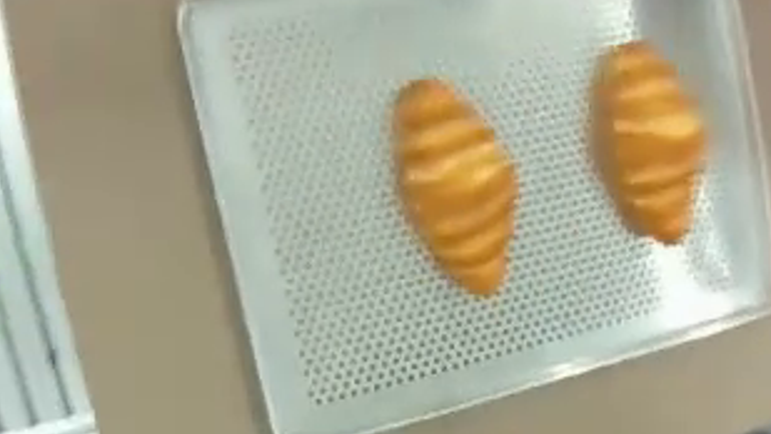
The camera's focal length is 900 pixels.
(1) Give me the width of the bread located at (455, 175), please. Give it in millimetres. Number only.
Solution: 73
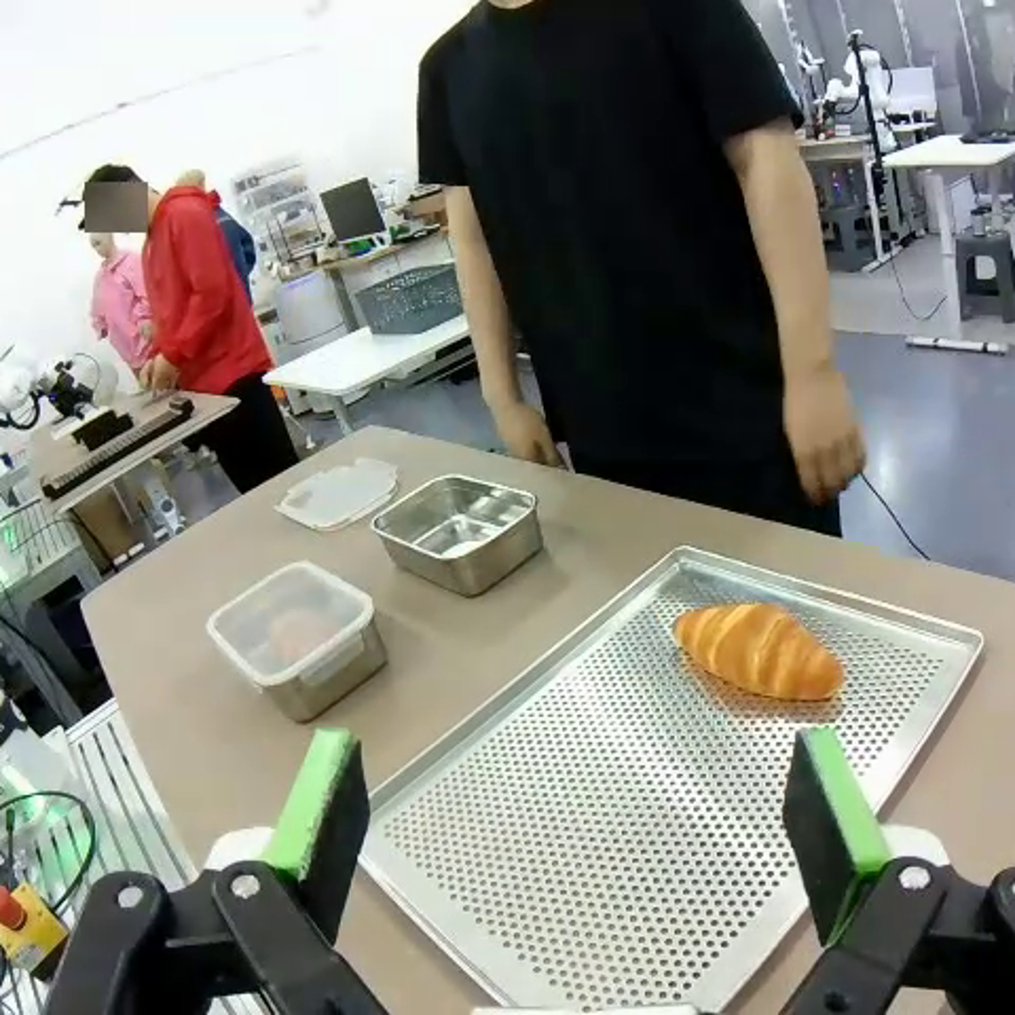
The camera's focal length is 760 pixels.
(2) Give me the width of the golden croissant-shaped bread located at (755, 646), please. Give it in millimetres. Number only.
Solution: 63
